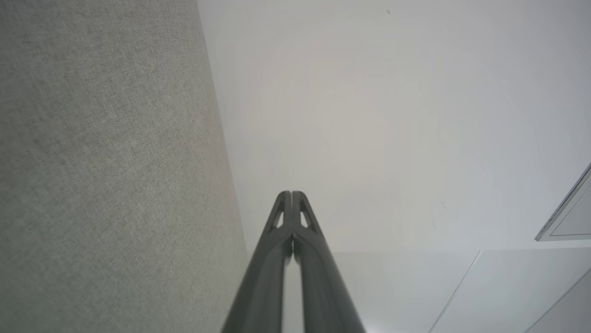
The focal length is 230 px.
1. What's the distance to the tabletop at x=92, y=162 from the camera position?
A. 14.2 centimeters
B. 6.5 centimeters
A
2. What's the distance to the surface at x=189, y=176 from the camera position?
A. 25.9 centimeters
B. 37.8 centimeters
A
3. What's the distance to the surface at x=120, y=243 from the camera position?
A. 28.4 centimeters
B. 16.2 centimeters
B
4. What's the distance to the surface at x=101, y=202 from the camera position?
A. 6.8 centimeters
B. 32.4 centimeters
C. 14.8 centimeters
C
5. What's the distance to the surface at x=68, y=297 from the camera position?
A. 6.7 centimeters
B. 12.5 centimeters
B
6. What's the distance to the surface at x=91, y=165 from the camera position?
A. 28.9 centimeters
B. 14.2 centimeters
B
